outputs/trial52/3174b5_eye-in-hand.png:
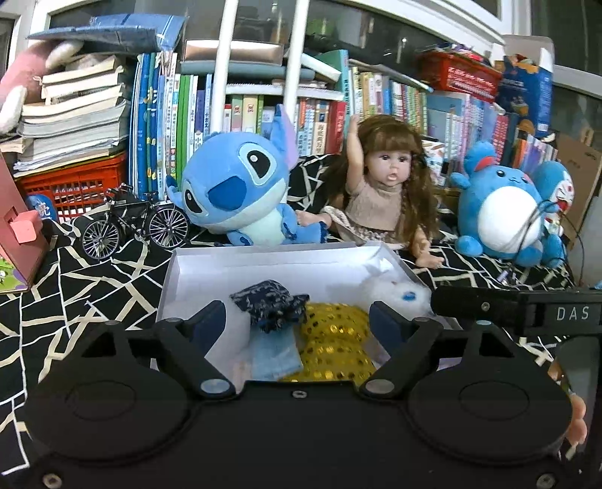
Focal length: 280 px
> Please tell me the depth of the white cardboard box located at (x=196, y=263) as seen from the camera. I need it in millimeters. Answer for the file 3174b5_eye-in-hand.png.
343 mm
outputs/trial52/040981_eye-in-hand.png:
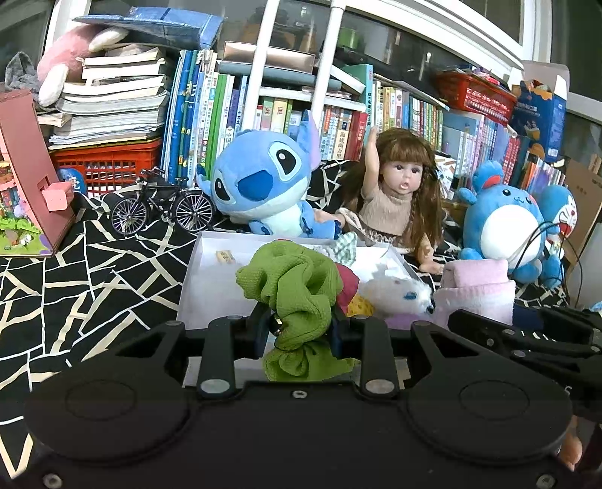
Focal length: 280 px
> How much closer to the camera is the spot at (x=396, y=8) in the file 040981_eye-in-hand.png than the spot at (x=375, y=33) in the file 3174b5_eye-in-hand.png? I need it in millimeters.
89 mm
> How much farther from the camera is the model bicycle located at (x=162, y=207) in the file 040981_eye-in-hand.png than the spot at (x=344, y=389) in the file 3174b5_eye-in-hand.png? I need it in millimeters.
357 mm
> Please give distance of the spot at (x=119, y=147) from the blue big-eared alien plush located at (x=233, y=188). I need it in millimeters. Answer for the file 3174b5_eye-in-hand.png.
211 mm
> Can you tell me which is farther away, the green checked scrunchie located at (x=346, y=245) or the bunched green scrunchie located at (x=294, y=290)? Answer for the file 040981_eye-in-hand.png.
the green checked scrunchie
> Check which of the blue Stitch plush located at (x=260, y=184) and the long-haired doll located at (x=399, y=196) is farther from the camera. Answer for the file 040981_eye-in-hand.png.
the long-haired doll
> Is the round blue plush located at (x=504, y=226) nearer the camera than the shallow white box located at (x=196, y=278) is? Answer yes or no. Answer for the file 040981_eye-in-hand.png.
no
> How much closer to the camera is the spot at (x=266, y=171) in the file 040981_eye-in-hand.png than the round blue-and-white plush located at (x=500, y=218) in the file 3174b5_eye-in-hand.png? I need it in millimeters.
68 mm
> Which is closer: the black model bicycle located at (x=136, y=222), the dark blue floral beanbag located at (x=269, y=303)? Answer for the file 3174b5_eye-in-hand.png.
the dark blue floral beanbag
